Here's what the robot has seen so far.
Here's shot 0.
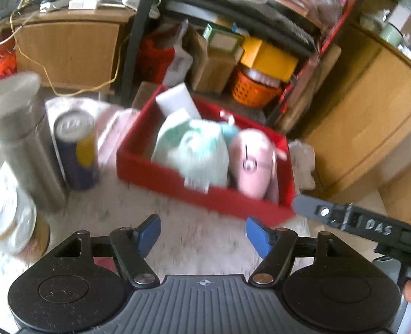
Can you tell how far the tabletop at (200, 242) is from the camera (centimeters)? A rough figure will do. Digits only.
28
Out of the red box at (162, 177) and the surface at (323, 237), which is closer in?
surface at (323, 237)
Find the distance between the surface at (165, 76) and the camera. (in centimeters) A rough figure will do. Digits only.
64
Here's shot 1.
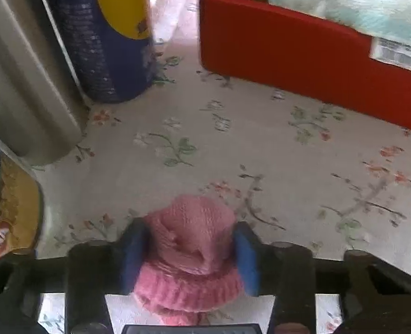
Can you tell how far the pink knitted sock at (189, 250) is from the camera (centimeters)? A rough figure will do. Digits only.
13
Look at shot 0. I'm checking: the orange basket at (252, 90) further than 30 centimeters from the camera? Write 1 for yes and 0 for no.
1
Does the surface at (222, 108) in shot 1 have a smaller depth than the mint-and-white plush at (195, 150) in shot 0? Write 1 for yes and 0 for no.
1
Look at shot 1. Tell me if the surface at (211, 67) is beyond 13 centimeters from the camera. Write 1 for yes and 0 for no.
1
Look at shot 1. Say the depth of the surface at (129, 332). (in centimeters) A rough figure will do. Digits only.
6
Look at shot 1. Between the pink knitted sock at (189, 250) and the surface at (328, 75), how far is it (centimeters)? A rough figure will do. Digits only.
13
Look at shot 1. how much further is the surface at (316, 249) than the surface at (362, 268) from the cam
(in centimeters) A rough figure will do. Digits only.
10
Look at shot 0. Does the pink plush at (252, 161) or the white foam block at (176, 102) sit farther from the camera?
white foam block
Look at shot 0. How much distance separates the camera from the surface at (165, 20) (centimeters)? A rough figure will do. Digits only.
65
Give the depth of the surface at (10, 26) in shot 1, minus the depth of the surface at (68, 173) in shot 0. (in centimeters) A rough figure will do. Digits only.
-10
